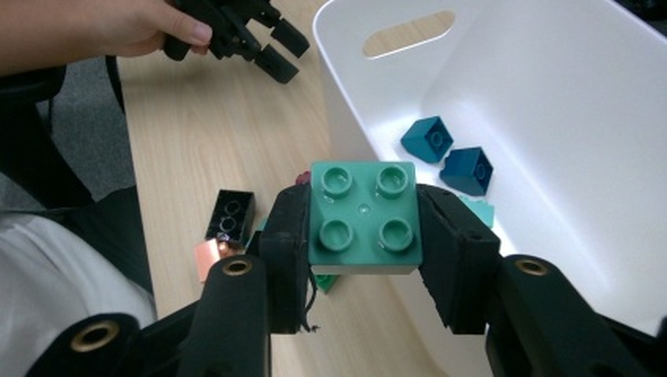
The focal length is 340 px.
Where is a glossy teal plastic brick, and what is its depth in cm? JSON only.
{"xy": [364, 237], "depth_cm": 9.8}
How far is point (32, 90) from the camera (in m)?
0.33
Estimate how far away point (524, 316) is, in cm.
5.8
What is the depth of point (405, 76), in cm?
31.5
